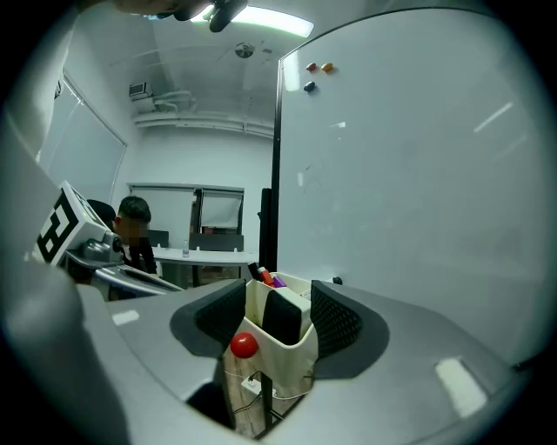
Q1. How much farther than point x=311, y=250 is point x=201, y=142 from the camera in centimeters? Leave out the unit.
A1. 175

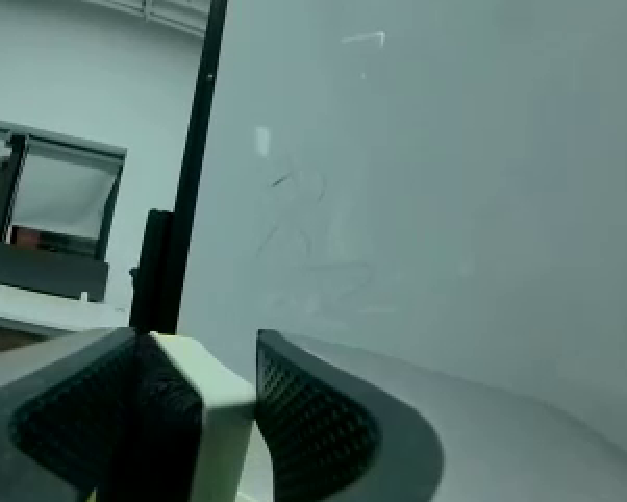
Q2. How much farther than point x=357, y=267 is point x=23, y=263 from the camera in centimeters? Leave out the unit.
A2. 117

